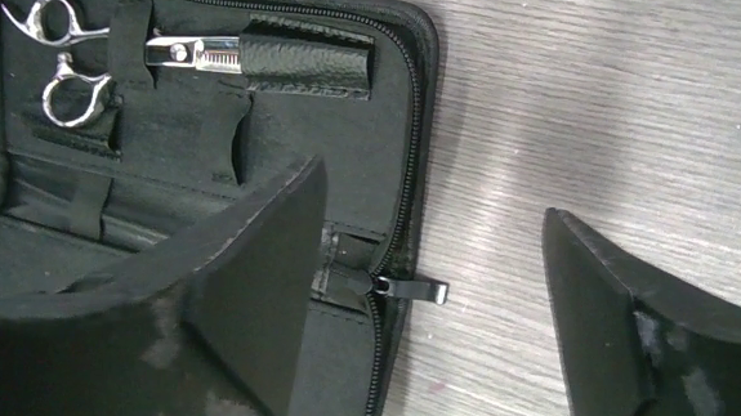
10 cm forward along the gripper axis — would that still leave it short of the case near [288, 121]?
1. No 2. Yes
1
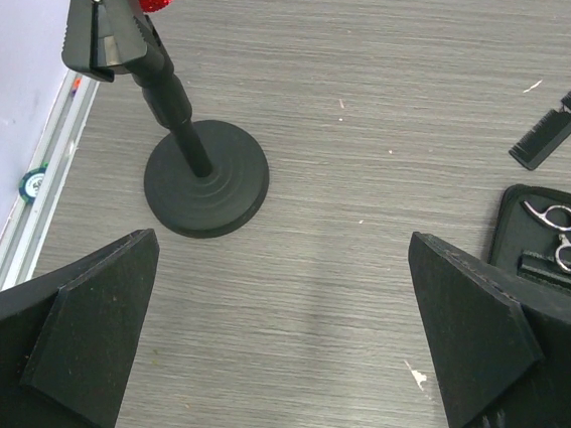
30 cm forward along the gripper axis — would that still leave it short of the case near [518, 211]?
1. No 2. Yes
1
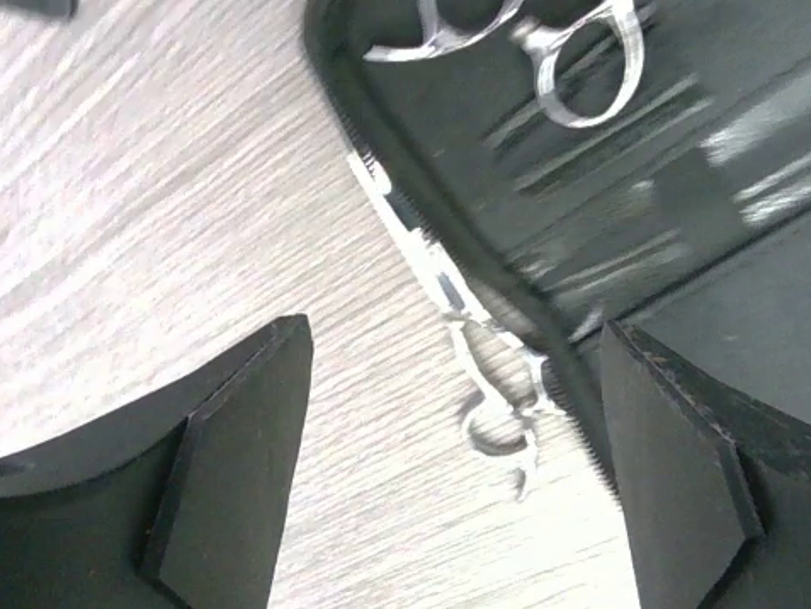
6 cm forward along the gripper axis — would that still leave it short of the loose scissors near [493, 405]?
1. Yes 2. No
2
